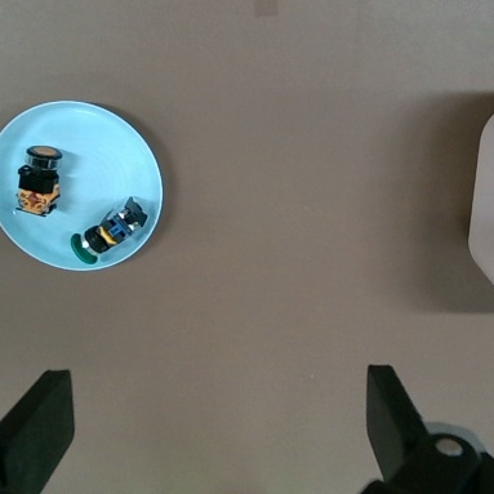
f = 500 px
Query: how much do we shift the wrist sideways to center the fingers on the blue plate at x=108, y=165
(in centimetres)
Result: Roughly 14.6 cm to the left.
Query: Suppose you drive the end effector forward by 74 cm. Would you still come up short of the blue plate? Yes or no?
Result: No
Query: How should the TCP move vertically in its camera image, up or down, to point straight at the blue plate?
Result: Up.
